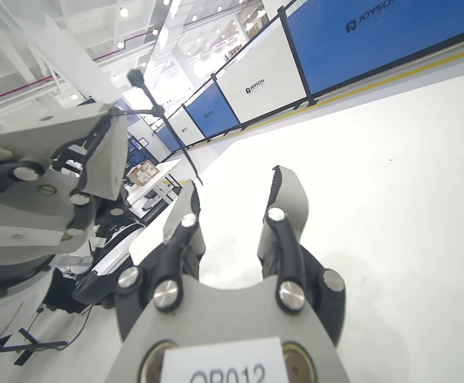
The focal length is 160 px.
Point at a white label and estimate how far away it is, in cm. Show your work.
Pixel: (256, 361)
Opposite edges: (164, 360), (283, 360)
Span in the image = 283 - 164 = 119 px
True span ≈ 3.2 cm
Distance from the camera = focal length * true span / span in the image = 160 * 3.2 / 119 = 4.3 cm
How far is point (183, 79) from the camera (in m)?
4.819
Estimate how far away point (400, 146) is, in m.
0.239
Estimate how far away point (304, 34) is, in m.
1.609
